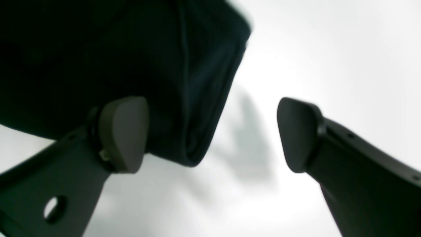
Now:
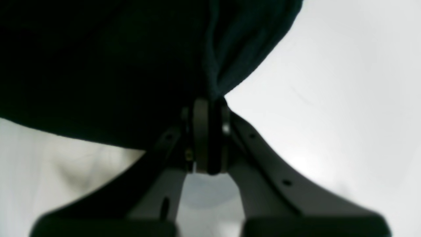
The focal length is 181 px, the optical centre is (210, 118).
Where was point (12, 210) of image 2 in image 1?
out of view
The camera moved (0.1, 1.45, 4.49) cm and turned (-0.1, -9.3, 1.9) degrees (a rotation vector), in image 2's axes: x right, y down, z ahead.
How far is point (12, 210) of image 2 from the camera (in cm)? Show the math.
Same point in image 1: out of view, so can't triangulate
Depth ≈ 14.8 cm
